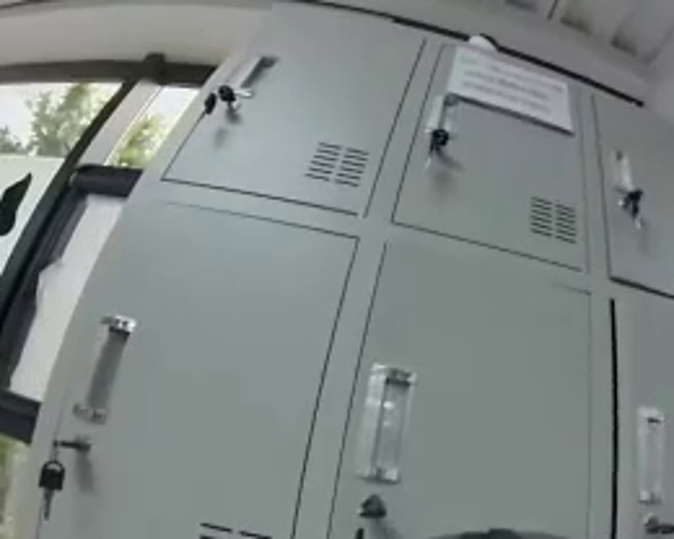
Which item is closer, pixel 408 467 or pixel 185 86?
pixel 408 467

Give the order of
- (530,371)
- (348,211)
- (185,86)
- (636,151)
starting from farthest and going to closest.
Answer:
(185,86) → (636,151) → (348,211) → (530,371)

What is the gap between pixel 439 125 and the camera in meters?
0.551

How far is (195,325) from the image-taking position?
416 millimetres

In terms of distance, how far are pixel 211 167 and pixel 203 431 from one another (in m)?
0.317

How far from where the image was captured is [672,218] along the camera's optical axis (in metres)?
0.471

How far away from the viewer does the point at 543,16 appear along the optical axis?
4.621ft

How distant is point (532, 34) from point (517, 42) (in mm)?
69

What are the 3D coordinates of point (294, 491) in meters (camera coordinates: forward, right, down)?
(0.330, -0.049, 0.195)

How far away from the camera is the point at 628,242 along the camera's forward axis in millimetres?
447

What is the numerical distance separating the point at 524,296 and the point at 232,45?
164.7cm

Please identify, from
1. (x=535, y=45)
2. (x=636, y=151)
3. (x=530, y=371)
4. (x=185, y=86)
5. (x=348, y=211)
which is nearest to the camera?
(x=530, y=371)

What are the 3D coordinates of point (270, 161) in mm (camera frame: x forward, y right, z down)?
(521, -85, -135)

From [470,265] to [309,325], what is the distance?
0.629ft

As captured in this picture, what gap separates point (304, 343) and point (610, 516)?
37.0 centimetres

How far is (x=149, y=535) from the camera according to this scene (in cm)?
31.8

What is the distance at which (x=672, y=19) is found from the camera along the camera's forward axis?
3.710ft

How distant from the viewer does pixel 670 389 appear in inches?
13.27

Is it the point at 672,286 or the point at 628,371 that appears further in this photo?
the point at 672,286

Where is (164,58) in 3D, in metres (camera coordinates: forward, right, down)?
(1.737, -0.793, -0.923)

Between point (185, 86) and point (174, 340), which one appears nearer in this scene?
point (174, 340)

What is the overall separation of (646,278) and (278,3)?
0.800 metres

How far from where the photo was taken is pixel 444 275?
1.410 ft
